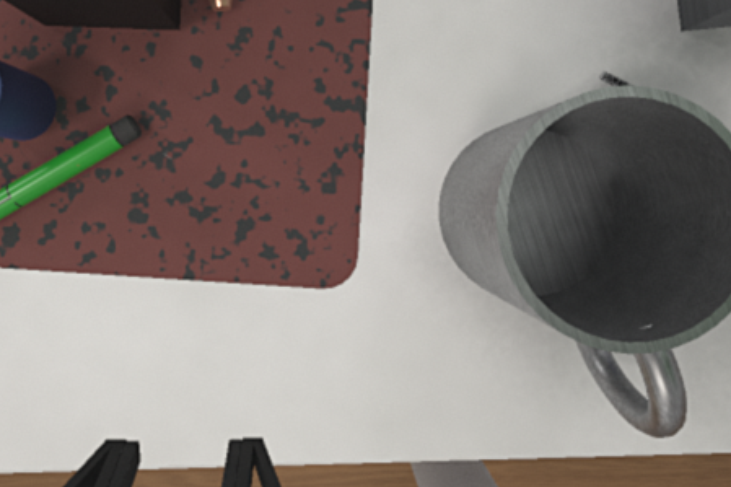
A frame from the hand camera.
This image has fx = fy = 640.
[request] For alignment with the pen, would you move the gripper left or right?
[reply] Left
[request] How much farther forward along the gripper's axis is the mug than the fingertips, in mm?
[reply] Around 140 millimeters
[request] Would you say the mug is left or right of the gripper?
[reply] Right
